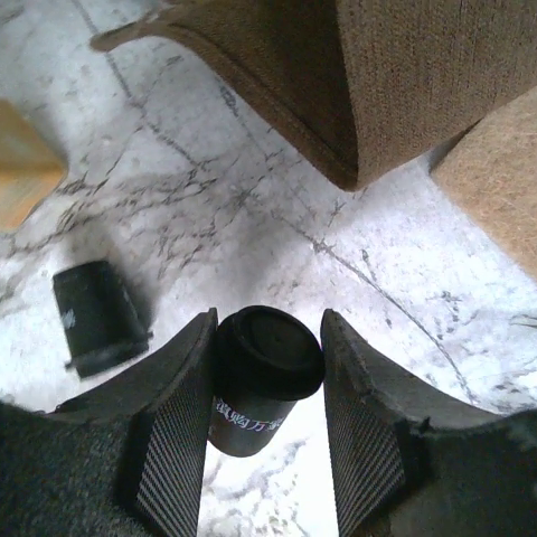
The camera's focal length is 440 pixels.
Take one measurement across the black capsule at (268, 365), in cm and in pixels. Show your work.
Real size ≈ 4.7 cm
Edges: (264, 447), (272, 307)
Apparent size = sqrt((272 - 264)^2 + (447 - 307)^2) = 140 px
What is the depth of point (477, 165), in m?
0.159
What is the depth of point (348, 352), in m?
0.103
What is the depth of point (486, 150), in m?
0.158
